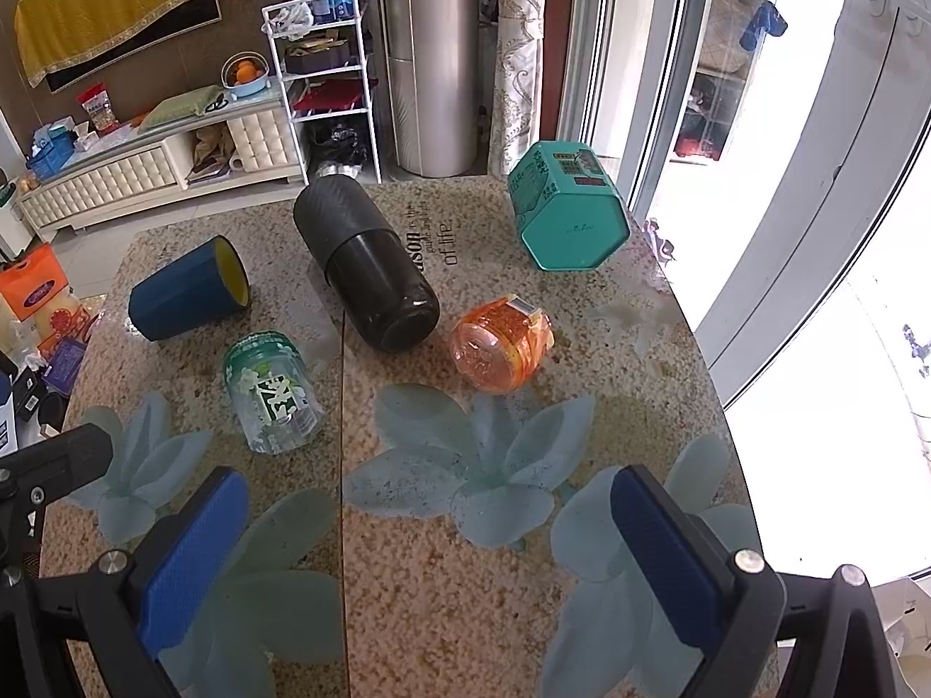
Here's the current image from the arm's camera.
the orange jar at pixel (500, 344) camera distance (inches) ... 11.6
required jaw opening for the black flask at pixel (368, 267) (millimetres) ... 71
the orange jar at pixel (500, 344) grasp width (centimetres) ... 6.6
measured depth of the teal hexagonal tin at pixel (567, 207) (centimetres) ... 34.6
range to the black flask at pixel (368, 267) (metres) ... 0.336
